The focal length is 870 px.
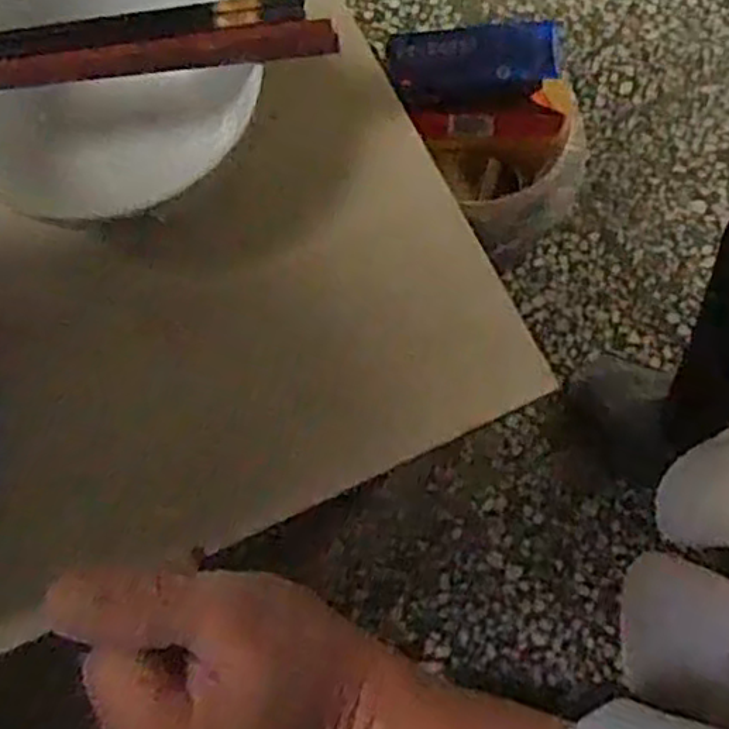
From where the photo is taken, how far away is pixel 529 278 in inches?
35.25

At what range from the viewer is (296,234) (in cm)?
40.7

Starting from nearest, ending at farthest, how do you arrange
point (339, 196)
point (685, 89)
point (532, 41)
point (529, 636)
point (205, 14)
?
point (205, 14) < point (339, 196) < point (532, 41) < point (529, 636) < point (685, 89)

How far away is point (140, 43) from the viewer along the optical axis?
1.146 ft

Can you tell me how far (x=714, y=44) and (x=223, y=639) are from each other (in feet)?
3.123

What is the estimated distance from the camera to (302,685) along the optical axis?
29.4 centimetres

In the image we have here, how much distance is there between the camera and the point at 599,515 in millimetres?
822

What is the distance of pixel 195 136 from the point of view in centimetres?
41.1

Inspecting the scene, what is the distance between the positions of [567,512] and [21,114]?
607mm

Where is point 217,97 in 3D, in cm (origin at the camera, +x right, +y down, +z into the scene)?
(-7.2, -13.0, 41.2)

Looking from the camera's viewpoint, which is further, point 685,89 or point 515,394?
point 685,89

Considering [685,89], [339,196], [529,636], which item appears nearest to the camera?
[339,196]

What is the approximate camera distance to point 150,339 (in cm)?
39.5

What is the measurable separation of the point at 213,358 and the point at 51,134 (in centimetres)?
13.2

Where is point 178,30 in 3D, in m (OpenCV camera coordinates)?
(-0.079, -0.141, 0.351)

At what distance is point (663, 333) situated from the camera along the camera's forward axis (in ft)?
2.873

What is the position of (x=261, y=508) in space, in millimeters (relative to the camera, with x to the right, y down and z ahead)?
(-42, 57, 369)

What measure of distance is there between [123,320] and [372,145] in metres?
0.143

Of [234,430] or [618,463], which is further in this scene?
[618,463]

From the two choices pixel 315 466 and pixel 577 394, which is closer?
pixel 315 466

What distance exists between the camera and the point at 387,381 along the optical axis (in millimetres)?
389

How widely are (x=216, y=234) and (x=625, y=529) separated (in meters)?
0.553

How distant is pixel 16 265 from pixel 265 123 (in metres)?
0.131
